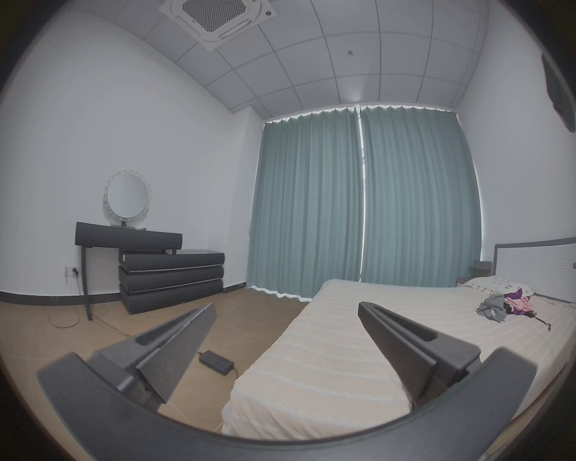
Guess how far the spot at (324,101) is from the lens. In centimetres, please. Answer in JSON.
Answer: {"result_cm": 194.4}
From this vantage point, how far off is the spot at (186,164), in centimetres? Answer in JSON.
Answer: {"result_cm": 169.6}
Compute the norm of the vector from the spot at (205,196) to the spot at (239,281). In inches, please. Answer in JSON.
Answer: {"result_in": 52.9}
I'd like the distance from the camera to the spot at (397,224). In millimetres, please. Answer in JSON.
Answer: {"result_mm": 1643}
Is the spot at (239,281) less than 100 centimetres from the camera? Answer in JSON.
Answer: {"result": false}
